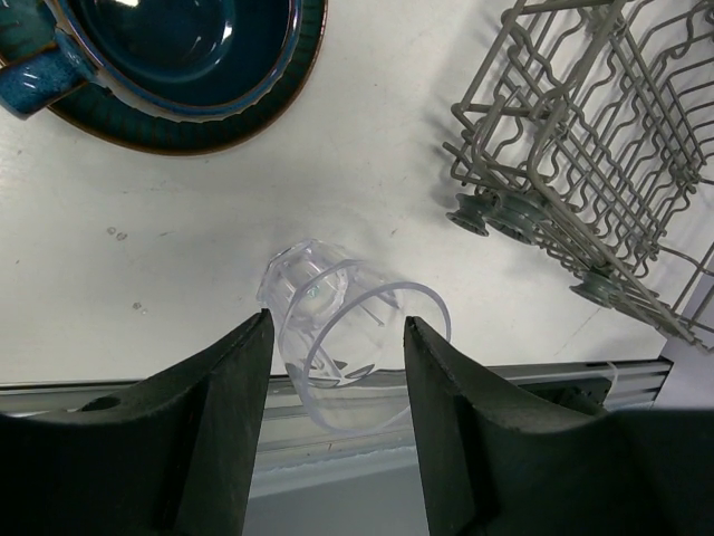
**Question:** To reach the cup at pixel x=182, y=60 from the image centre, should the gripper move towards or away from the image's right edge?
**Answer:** away from

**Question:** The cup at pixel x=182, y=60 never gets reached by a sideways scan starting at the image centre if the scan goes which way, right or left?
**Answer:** right

